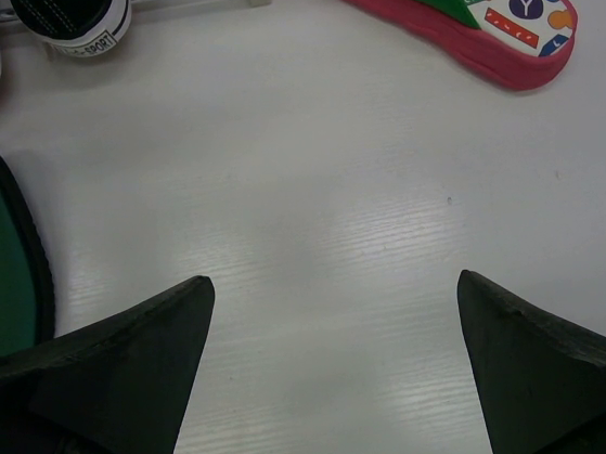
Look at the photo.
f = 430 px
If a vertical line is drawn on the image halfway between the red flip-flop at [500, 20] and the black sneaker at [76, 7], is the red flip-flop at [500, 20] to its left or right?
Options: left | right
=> right
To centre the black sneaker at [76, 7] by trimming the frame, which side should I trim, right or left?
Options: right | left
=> right
